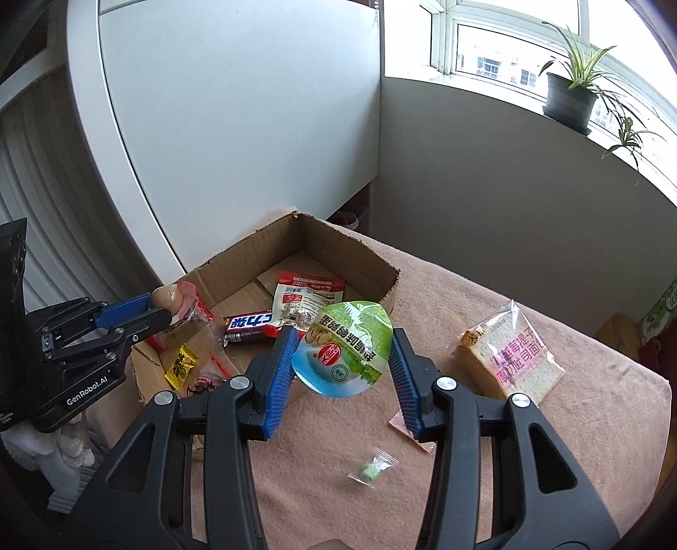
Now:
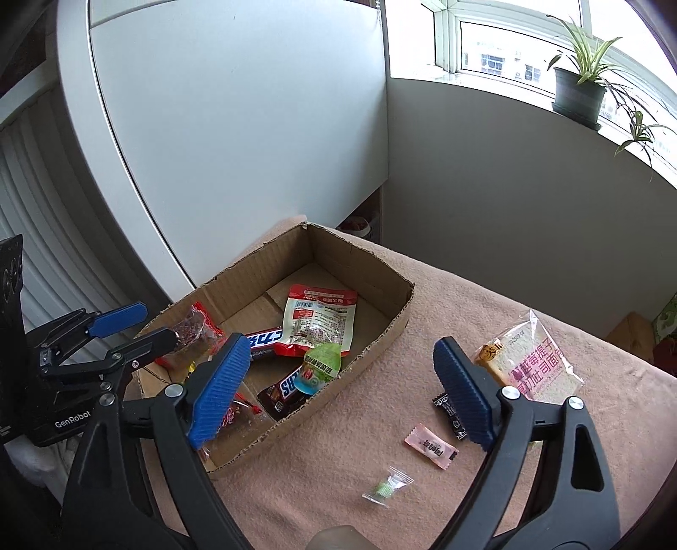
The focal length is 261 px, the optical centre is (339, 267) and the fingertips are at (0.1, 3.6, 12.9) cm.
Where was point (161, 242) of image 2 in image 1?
[157, 228]
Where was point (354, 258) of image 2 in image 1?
[342, 246]
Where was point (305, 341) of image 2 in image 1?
[294, 324]
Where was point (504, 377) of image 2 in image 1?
[486, 362]
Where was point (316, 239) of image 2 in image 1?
[306, 228]
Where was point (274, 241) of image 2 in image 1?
[266, 228]
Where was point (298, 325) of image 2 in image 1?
[288, 309]
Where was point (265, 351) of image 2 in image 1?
[254, 332]
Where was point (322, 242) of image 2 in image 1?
[312, 231]
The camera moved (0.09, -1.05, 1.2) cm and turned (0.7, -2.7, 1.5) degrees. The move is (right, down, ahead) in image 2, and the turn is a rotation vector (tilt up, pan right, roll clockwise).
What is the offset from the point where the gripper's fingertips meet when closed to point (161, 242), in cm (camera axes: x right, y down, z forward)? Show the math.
In image 1: (157, 228)
Lens distortion: too large to triangulate
Depth ≈ 26.3 cm
Right of the camera ≈ -21.7 cm
Down from the camera ≈ -3.0 cm
From the fingertips = (right, down, depth) - fingertips = (-21.7, -3.0, 26.3) - (0.1, 3.6, 12.9) = (-21.8, -6.6, 13.4) cm
Between the fingers? no
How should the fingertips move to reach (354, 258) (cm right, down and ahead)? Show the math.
In image 1: (342, 246)
Lens distortion: small
Without the rotation = (342, 246) rotated by (-0.7, 2.7, -1.5) degrees = (354, 249)
Shift in y = 249 - 258 = -9 px, too small to triangulate
Depth ≈ 28.1 cm
Right of the camera = (x - centre x) · depth / focal length = (354 - 339) · 28.1 / 261 = 1.6 cm
Down from the camera = (y - centre y) · depth / focal length = (258 - 267) · 28.1 / 261 = -1.0 cm
From the fingertips = (right, down, depth) - fingertips = (1.6, -1.0, 28.1) - (0.1, 3.6, 12.9) = (1.5, -4.6, 15.2) cm
Between the fingers? no
